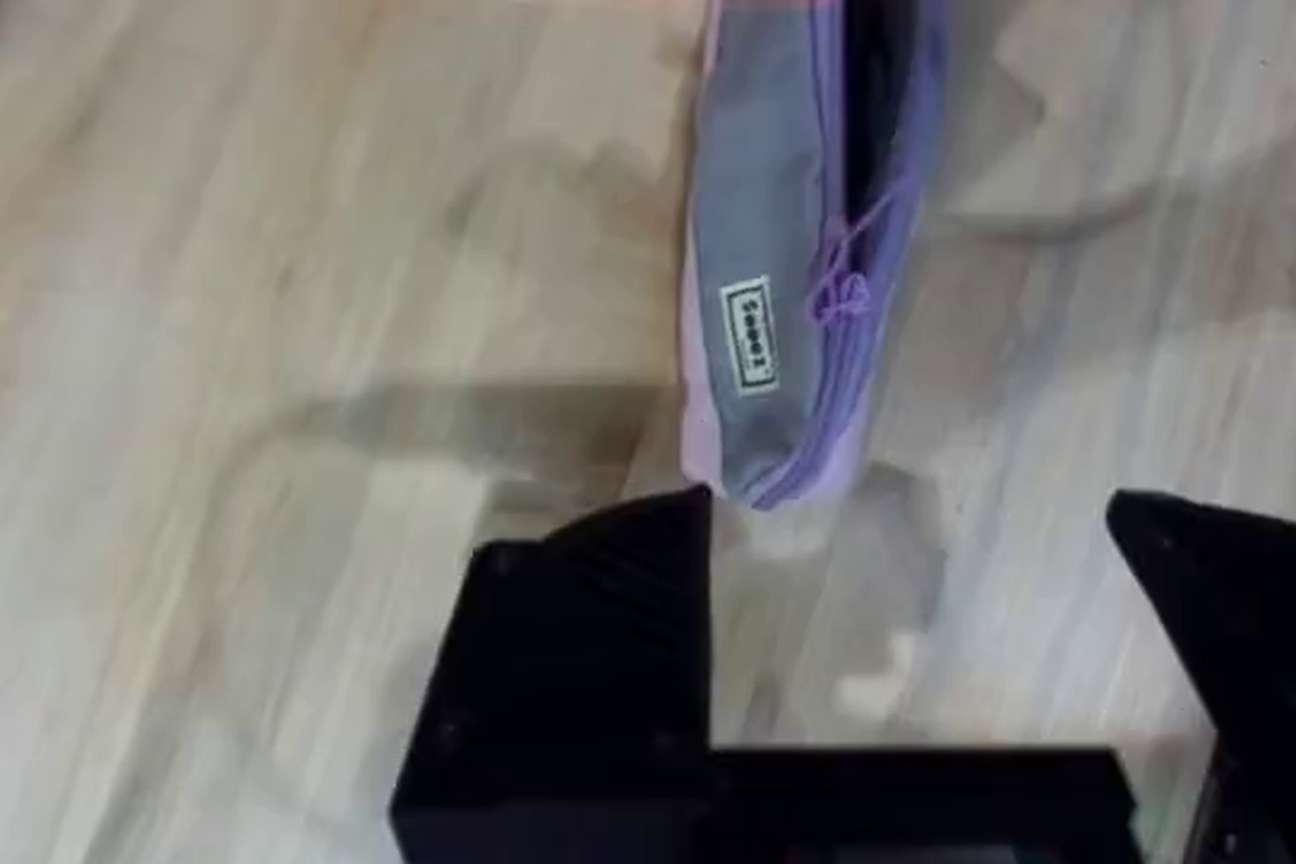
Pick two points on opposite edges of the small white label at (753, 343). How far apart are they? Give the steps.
True span ≈ 3.8 cm
Edge pixels: (743, 282), (762, 391)
Span in pixels = √((762 - 743)² + (391 - 282)²) = 111 px
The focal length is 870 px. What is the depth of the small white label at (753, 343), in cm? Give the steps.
Distance = focal length × true span / span in pixels = 870 × 3.8 / 111 = 29.8 cm
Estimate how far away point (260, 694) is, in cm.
32.7
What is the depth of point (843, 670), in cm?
36.5
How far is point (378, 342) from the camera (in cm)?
33.6
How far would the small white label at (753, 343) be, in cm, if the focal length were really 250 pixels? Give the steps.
Distance = focal length × true span / span in pixels = 250 × 3.8 / 111 = 8.6 cm
